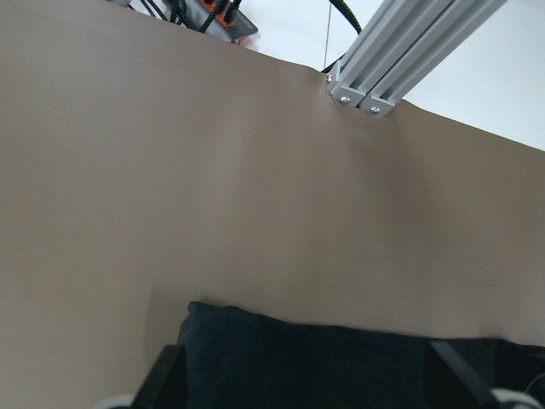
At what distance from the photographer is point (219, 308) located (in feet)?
0.93

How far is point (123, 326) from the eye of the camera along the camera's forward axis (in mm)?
261

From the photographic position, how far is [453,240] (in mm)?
381

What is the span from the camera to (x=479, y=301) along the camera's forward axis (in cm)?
36.4

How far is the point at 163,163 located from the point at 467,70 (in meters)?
0.50

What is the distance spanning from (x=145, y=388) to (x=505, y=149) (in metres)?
0.46

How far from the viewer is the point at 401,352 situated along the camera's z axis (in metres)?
0.32

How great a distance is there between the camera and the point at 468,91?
0.57 m

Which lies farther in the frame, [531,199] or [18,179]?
[531,199]

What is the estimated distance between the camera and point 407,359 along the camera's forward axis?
1.037 feet

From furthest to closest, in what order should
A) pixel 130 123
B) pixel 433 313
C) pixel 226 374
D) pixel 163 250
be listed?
pixel 433 313, pixel 130 123, pixel 163 250, pixel 226 374

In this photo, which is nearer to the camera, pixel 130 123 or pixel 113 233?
pixel 113 233

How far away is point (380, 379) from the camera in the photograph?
30.3 centimetres

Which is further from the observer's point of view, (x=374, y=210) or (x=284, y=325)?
(x=374, y=210)

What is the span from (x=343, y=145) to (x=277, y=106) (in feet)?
0.24

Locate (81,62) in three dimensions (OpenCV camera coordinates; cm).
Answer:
(-15.8, -11.9, 32.6)

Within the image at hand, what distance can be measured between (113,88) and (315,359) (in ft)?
0.88

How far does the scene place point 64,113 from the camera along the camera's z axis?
30.7 centimetres

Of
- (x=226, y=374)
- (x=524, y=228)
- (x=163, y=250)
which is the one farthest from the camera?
(x=524, y=228)

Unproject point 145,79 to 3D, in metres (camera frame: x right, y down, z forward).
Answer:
(-0.109, -0.109, 0.339)

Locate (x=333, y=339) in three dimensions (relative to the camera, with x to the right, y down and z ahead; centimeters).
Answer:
(4.6, 10.1, 30.2)

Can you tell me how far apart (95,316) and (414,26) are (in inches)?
12.22

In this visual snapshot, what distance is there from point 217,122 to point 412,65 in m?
0.18
